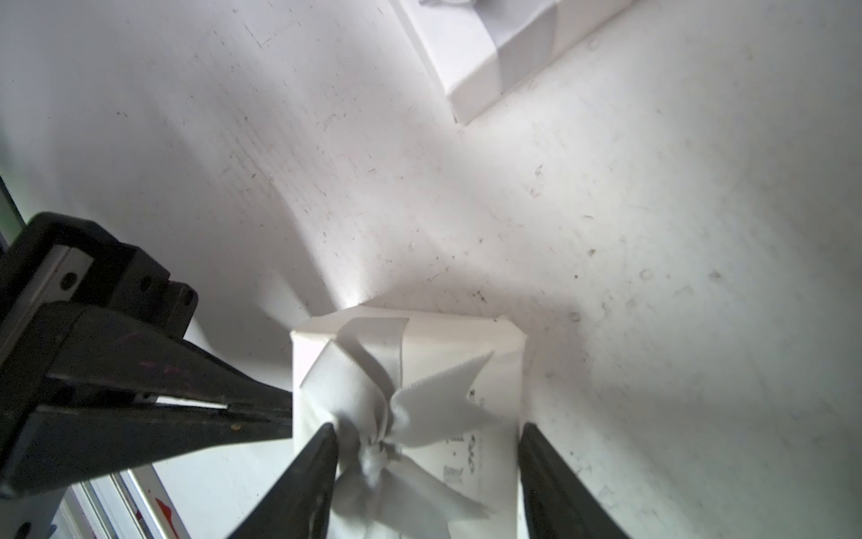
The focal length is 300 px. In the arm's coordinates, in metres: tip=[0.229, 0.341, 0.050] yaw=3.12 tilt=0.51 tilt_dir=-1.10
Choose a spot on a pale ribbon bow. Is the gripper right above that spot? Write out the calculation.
Pale ribbon bow: at (386, 409)
Spot straight below the gripper: (430, 439)
Gap right in the image ≈ -0.011 m
Gap up in the image ≈ 0.011 m
Image right, in the arm's axes = (cos(yaw), sin(yaw)) = (cos(3.12), sin(3.12)) = (-1.000, 0.022)
Image up, in the arm's axes = (-sin(yaw), cos(yaw)) = (-0.022, -1.000)
Move = gap right × image right + gap up × image up = -0.011 × (-1.000, 0.022) + 0.011 × (-0.022, -1.000) = (0.011, -0.011) m
Goal = tip + move = (0.229, 0.341) + (0.011, -0.011) = (0.240, 0.330) m
Length of the move = √(0.011² + (-0.011)²) = 0.016 m
Lined up (within 0.02 m)? 0.016 < 0.02, so yes
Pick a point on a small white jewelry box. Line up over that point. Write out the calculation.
Small white jewelry box: at (465, 369)
Spot straight below the gripper: (430, 439)
Gap right in the image ≈ 0.012 m
Gap up in the image ≈ 0.021 m
Image right, in the arm's axes = (cos(yaw), sin(yaw)) = (cos(3.12), sin(3.12)) = (-1.000, 0.022)
Image up, in the arm's axes = (-sin(yaw), cos(yaw)) = (-0.022, -1.000)
Move = gap right × image right + gap up × image up = 0.012 × (-1.000, 0.022) + 0.021 × (-0.022, -1.000) = (-0.012, -0.021) m
Goal = tip + move = (0.229, 0.341) + (-0.012, -0.021) = (0.217, 0.320) m
Length of the move = √((-0.012)² + (-0.021)²) = 0.024 m
Lined up already (within 0.02 m)? 0.024 ≥ 0.02, so no
